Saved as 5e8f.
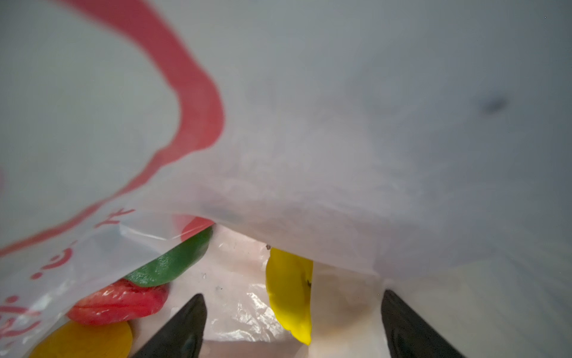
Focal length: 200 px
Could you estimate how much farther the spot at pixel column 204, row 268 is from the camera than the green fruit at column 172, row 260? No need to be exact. 39 millimeters.
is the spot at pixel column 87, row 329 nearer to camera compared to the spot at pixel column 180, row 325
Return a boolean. False
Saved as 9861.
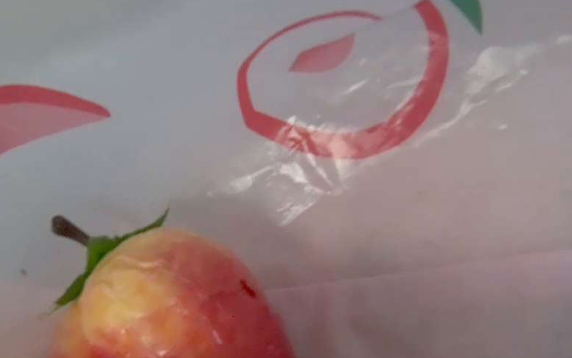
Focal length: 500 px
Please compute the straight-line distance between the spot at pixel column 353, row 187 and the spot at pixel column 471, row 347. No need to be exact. 50 millimeters.
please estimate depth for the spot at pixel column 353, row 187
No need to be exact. 145 millimeters.
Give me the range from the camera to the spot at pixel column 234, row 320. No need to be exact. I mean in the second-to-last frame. 176 millimeters.
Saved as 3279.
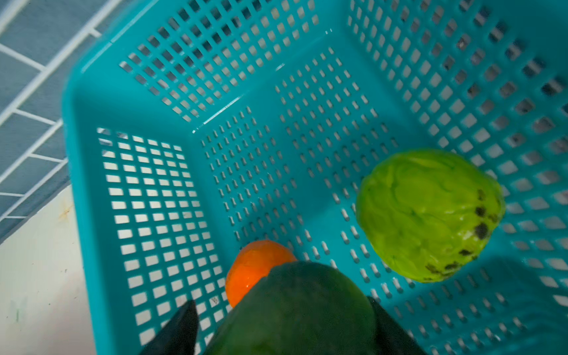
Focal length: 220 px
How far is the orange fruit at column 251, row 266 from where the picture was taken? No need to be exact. 153 millimeters.
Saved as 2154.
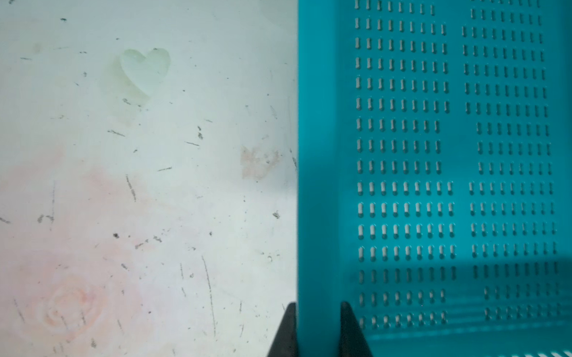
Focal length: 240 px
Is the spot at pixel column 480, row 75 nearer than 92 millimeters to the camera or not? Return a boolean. False
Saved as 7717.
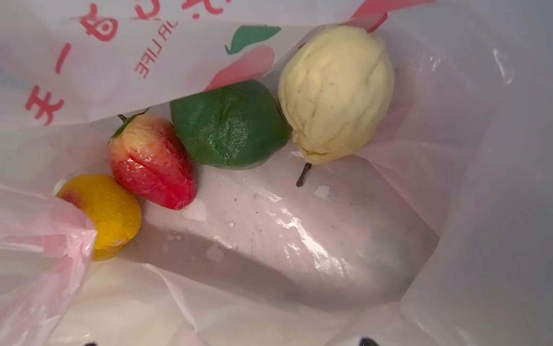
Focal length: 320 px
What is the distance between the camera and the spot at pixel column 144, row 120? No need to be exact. 223 millimeters.
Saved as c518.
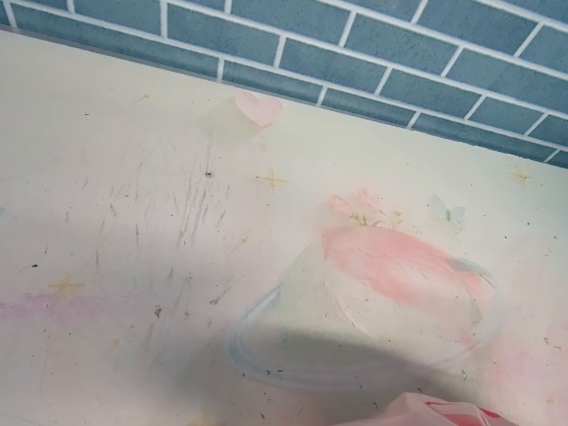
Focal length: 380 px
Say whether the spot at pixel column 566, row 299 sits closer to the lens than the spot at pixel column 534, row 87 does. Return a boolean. True
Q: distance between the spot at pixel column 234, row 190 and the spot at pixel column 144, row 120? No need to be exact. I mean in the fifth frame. 85 millimeters.
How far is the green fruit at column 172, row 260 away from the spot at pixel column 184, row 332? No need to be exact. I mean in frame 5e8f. 82 millimeters.
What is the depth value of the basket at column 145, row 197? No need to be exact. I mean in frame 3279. 175 millimeters.
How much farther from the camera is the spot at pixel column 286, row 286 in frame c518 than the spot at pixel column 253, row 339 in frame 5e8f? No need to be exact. 140 millimeters.
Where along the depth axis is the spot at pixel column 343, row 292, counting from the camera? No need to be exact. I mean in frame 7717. 239 millimeters.
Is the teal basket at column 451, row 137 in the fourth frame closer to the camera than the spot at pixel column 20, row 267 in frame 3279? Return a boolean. True
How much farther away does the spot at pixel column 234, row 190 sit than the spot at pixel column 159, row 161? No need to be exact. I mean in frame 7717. 33 millimeters.
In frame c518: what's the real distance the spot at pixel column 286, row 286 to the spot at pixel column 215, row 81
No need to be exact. 269 millimeters.
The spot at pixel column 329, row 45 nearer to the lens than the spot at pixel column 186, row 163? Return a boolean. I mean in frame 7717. True
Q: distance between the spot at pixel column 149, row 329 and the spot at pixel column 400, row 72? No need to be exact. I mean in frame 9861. 96 millimeters.
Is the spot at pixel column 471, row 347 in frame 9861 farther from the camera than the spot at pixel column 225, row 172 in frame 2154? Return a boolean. False
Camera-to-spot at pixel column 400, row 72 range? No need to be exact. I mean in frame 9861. 153 millimeters.
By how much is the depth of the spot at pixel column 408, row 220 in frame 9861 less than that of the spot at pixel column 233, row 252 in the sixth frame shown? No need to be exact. 183 millimeters.
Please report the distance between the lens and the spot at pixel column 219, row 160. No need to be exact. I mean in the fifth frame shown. 215 millimeters.
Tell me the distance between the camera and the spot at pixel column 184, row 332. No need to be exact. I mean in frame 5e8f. 75 millimeters.
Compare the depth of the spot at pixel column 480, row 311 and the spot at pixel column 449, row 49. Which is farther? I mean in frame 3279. The spot at pixel column 480, row 311.
